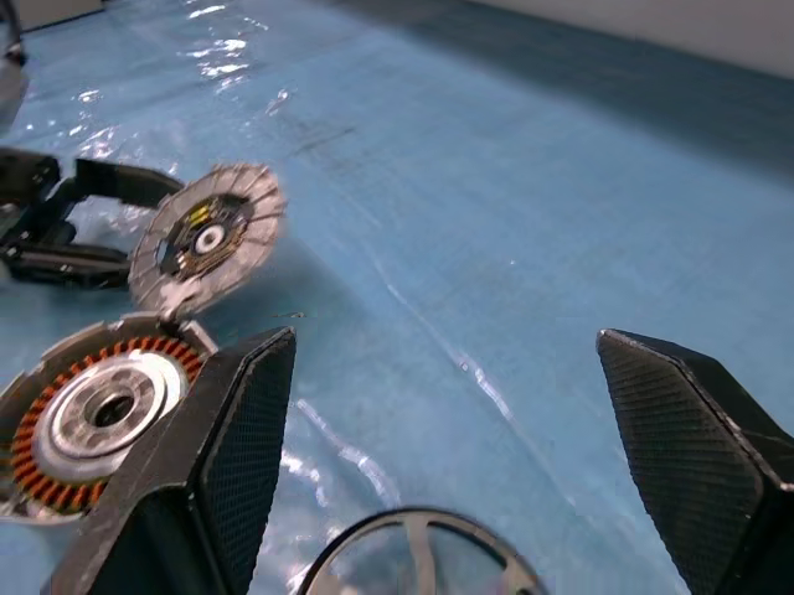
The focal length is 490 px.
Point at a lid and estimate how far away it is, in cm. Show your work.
Pixel: (214, 229)
Endpoints: (129, 285), (280, 196)
Apparent span = sqrt((280 - 129)^2 + (285 - 196)^2) = 175 px
Actual span ≈ 8.8 cm
Depth = focal length * actual span / apparent span = 490 * 8.8 / 175 = 24.6 cm
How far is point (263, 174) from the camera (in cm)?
26.0
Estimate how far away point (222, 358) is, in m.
0.083
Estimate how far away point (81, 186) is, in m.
0.311
